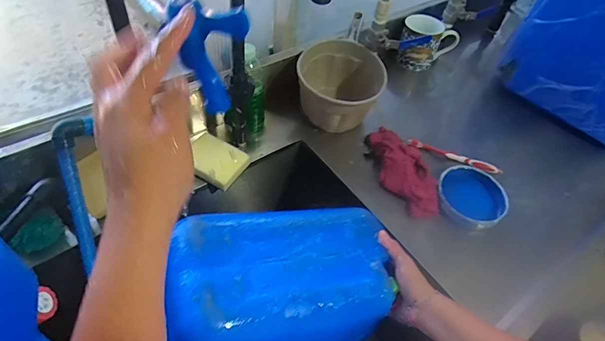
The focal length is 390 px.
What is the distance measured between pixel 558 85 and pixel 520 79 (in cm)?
7.6

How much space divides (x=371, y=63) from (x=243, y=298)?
0.537 metres

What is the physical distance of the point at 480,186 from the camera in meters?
0.714

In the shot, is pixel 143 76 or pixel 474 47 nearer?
pixel 143 76

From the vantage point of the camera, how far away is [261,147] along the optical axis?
0.772 m

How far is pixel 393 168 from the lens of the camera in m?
0.690

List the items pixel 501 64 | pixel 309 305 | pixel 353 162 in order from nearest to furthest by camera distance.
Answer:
pixel 309 305 → pixel 353 162 → pixel 501 64

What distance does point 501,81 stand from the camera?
2.995ft

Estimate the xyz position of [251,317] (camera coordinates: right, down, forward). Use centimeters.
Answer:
(-5.6, 16.2, 42.6)

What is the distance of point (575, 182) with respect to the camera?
0.889 meters

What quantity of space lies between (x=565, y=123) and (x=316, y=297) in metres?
0.720

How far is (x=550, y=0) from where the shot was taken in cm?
75.4

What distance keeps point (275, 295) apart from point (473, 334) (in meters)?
0.248

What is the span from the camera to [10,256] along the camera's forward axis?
38.1 cm

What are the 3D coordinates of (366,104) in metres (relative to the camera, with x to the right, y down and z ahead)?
(0.122, -0.126, 0.735)

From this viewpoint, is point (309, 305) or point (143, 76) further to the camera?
point (309, 305)

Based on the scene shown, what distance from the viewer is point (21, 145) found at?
1.845 feet

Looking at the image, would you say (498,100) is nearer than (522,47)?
No

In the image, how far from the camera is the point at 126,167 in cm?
23.1

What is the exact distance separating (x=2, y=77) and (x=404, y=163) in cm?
68.3

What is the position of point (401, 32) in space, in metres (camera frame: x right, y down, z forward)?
(0.235, -0.326, 0.914)

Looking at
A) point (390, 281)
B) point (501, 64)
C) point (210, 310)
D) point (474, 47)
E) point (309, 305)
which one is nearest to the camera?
point (210, 310)

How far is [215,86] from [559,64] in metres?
0.777
